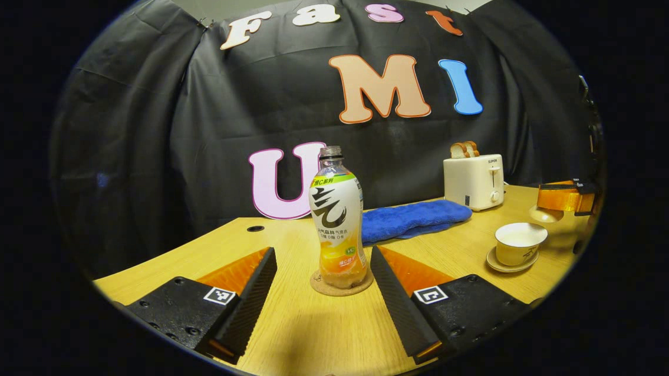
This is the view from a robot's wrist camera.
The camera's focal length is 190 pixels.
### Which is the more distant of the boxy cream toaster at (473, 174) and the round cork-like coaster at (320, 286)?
The boxy cream toaster.

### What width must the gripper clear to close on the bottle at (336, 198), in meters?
About 0.052m.

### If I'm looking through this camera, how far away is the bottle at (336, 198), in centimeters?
About 18.7cm.

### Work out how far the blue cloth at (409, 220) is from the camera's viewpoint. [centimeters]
About 37.1cm.

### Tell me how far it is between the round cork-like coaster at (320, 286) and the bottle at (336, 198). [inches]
About 6.4in.

